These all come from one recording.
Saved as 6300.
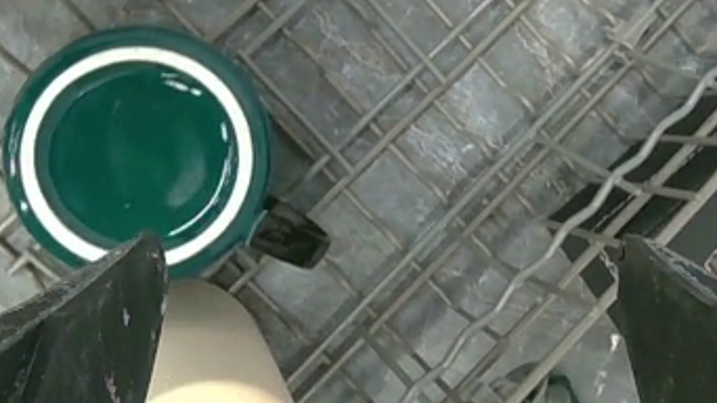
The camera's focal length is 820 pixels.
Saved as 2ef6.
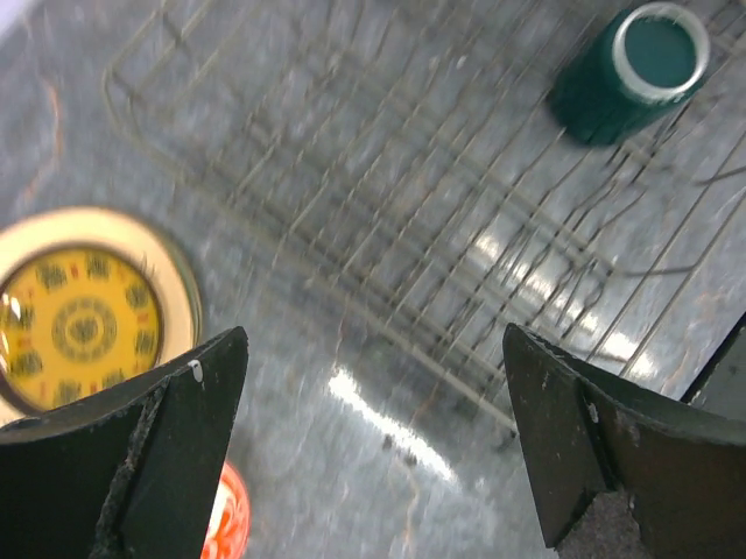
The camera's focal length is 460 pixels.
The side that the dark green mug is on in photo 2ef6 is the right.
